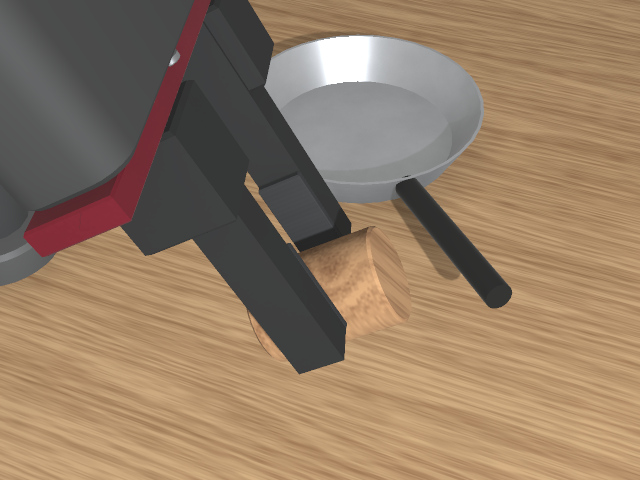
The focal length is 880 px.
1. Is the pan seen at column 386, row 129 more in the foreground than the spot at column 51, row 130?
nope
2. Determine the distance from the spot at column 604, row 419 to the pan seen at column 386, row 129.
approx. 37.2 cm
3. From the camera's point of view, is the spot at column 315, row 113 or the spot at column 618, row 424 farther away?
the spot at column 315, row 113
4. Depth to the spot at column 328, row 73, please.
approx. 94.5 cm
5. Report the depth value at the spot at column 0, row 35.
approx. 13.2 cm
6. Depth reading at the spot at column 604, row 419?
approx. 65.3 cm
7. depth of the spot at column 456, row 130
approx. 87.8 cm
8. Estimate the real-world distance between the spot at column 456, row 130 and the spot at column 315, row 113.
approx. 14.7 cm
